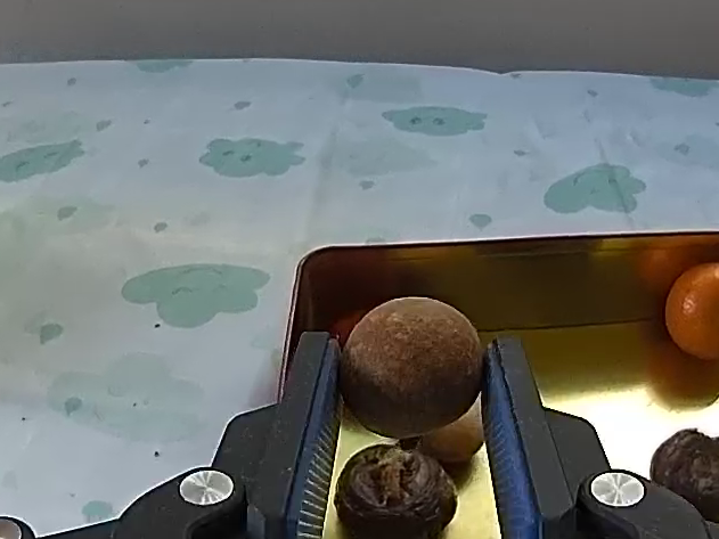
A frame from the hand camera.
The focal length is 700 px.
Suppose someone exchanges the positions of the round brown fruit at pixel [414, 349] and the small dark glossy fruit at pixel [692, 463]; where would the small dark glossy fruit at pixel [692, 463] sit relative to the round brown fruit at pixel [414, 349] in the photo, right or left?
[A] left
[B] right
Answer: A
If the camera image is displayed rotated a half-turn, which side, left or right, would the round brown fruit at pixel [414, 349] be on relative to the small dark glossy fruit at pixel [692, 463]?
[A] left
[B] right
Answer: B
If you ran a tape measure from the lens to each object, which of the round brown fruit at pixel [414, 349] or the small dark glossy fruit at pixel [692, 463] would give the larger reading?
[A] the small dark glossy fruit
[B] the round brown fruit
Answer: A
